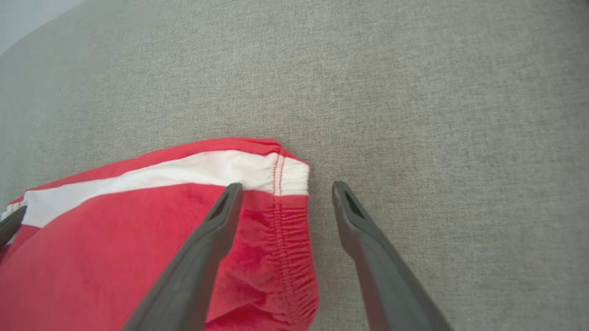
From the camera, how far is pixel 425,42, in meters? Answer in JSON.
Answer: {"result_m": 0.128}
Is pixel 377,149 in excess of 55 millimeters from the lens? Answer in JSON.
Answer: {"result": true}
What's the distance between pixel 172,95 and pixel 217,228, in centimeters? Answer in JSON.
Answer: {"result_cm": 14.6}
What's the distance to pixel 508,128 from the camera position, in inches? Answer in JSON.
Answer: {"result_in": 4.3}
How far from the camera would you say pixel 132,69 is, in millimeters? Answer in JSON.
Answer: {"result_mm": 201}
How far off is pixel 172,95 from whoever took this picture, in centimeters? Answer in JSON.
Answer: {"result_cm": 17.8}
